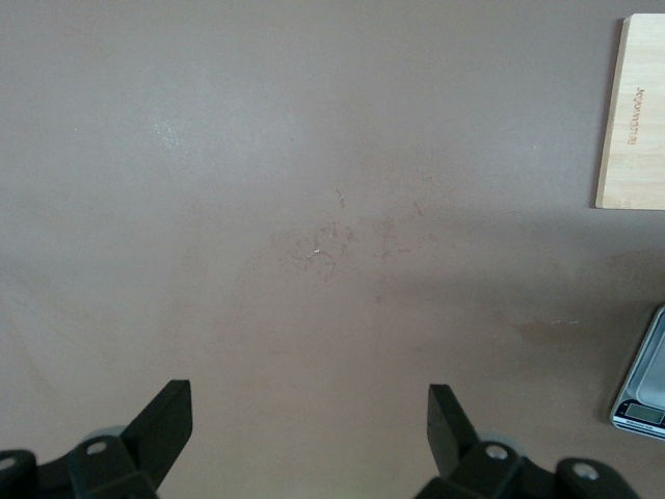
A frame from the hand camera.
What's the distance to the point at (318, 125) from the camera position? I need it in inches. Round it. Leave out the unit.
22
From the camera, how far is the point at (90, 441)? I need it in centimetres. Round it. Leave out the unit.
11
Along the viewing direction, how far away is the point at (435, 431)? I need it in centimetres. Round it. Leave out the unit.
14
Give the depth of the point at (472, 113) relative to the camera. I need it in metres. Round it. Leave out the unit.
0.54
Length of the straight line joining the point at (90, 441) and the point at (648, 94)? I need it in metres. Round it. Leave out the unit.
0.68
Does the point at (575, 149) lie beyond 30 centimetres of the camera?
Yes
